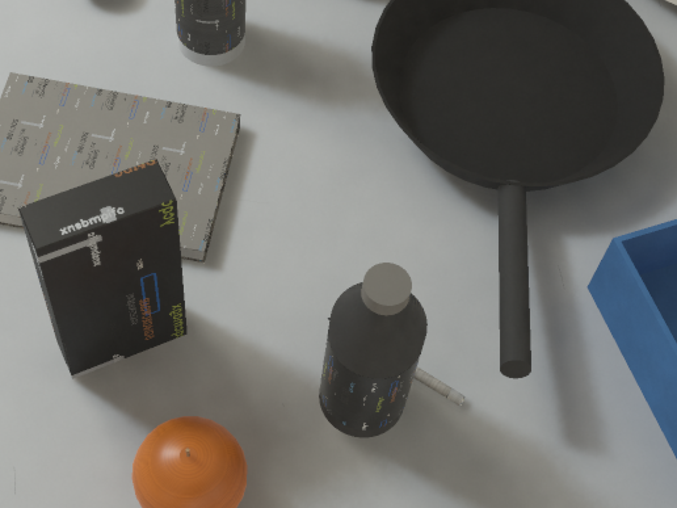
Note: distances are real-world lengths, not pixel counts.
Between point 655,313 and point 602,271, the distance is 7.0 cm.
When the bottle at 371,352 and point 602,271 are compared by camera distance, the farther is point 602,271.
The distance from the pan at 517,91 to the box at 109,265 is 42.5 cm.
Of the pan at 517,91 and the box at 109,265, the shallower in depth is the box.
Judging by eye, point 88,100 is 100.3 cm from the camera.
